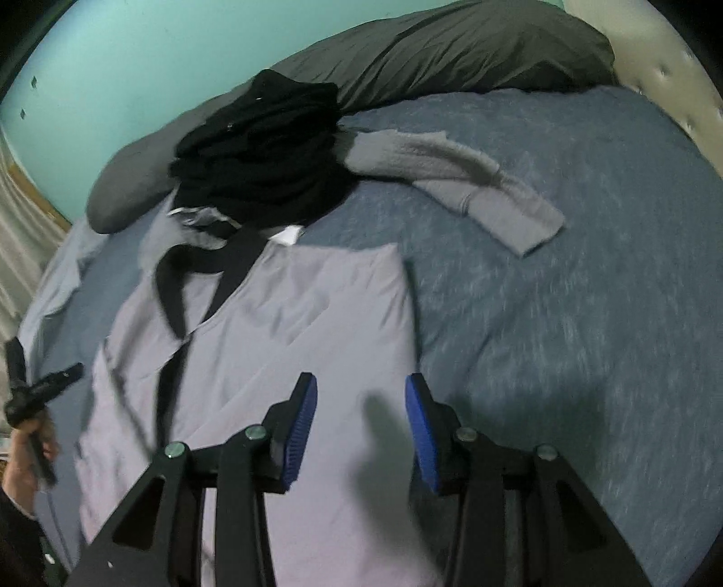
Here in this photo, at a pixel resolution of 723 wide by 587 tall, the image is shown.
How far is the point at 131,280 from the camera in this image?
0.42 meters

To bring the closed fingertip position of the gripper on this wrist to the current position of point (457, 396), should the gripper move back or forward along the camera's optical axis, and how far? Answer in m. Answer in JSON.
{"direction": "forward", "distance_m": 0.031}

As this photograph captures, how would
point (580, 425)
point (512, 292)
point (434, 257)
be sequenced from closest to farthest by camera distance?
point (580, 425) → point (512, 292) → point (434, 257)

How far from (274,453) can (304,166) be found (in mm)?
286

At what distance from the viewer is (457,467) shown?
0.07 m

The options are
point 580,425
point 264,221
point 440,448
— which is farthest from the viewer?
point 264,221

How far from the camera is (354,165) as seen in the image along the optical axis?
30.1 cm

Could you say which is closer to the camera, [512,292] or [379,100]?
[512,292]

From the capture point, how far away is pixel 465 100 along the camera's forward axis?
39.0cm

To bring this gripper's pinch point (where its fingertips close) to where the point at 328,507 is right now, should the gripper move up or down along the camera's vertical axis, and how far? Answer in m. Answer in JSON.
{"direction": "down", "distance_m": 0.069}

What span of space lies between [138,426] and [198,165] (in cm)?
31.7

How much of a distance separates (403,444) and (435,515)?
0.05 m

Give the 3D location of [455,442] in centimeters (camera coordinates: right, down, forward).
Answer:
(2.9, 4.0, 7.6)

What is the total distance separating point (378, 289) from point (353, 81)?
486 millimetres

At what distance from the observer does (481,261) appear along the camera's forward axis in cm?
20.6

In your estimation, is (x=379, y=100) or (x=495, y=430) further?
(x=379, y=100)

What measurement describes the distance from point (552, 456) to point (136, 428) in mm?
332

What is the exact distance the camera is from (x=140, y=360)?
0.25m

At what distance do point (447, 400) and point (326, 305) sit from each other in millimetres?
107

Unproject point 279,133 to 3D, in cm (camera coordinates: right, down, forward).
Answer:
(-9.5, -20.6, 26.6)

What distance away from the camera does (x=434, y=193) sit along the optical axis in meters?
0.25

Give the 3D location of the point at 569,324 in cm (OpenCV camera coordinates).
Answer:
(14.3, 0.9, 15.4)

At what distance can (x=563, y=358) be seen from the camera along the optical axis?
0.14 meters

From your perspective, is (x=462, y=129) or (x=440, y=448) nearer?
(x=440, y=448)

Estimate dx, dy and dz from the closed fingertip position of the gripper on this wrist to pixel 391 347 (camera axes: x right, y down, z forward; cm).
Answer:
(1.7, -1.5, 3.8)

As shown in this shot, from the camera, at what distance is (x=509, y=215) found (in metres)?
0.21

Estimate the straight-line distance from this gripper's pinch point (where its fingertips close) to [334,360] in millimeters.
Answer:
44
